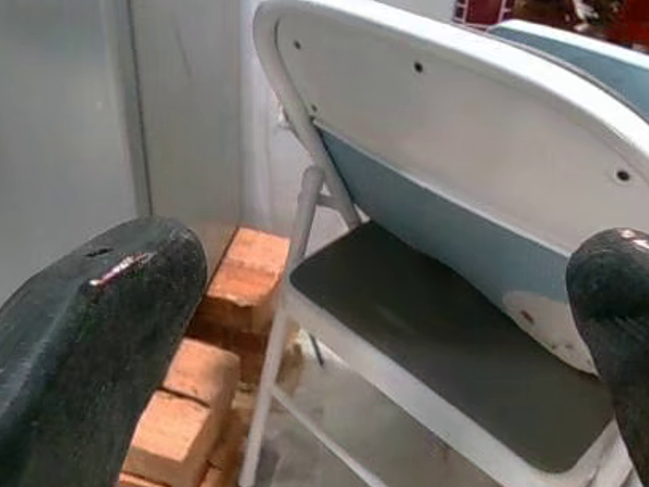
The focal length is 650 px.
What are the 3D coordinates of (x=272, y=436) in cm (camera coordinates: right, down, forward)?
(-8.1, 30.4, 103.0)

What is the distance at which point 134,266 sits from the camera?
0.263ft

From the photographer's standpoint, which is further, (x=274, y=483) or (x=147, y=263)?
(x=274, y=483)

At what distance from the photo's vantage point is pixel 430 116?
1.515 feet

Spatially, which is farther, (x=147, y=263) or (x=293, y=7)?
(x=293, y=7)

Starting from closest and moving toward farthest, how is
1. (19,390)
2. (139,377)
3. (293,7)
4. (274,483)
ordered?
(19,390), (139,377), (293,7), (274,483)

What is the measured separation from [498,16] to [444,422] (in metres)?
0.54

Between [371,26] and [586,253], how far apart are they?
14.42 inches

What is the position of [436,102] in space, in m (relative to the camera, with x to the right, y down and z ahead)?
(0.078, -0.098, 0.446)

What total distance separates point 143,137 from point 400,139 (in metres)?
0.28

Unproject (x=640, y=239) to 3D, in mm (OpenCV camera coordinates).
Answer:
(46, -1, 93)

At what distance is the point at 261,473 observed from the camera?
0.98 metres

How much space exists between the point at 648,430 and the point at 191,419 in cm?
78.5

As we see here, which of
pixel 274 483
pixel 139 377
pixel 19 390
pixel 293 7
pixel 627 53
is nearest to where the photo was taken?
pixel 19 390

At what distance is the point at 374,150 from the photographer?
542 millimetres

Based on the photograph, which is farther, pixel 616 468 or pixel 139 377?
pixel 616 468

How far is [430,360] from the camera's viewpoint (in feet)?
2.12

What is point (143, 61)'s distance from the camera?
615mm

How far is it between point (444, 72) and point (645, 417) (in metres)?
0.36

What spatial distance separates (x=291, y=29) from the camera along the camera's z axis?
51.3 cm

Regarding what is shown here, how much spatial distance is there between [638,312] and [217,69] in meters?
0.85

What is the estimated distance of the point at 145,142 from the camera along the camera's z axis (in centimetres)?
64.7

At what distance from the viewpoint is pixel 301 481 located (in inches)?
38.14
